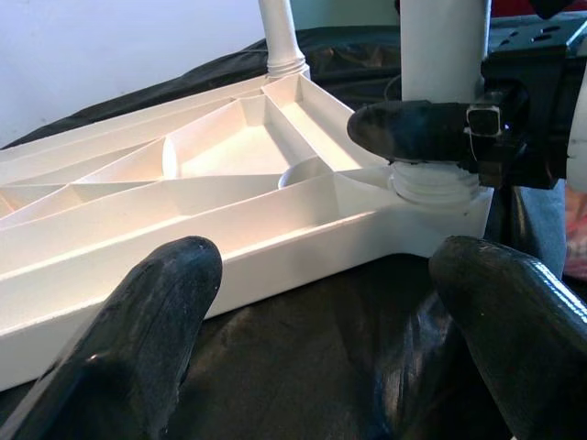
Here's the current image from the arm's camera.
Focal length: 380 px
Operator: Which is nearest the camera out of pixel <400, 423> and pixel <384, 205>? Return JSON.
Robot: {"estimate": "pixel <400, 423>"}
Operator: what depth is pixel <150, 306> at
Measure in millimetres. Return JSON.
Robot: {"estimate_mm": 66}
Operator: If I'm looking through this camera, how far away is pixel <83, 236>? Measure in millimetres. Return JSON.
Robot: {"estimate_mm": 243}
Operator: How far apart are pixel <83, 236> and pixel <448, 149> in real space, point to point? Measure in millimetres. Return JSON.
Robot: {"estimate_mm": 227}
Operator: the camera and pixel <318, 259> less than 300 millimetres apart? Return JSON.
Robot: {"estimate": true}
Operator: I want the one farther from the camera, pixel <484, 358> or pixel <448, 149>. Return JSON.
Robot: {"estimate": "pixel <448, 149>"}
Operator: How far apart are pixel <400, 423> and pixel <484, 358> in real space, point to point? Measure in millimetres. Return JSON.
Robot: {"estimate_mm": 81}
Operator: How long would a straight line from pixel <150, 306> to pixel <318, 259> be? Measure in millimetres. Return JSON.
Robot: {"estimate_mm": 139}
